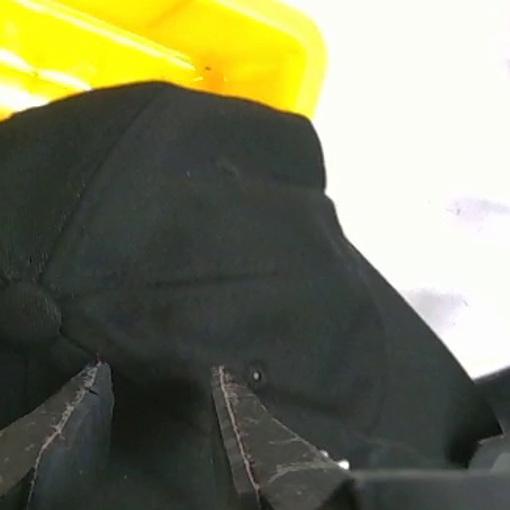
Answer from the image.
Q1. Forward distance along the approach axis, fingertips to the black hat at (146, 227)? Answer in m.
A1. 0.045

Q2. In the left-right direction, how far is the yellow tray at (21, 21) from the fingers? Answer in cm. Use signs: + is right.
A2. -6.3

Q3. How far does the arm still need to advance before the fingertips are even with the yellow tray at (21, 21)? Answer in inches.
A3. 6.9

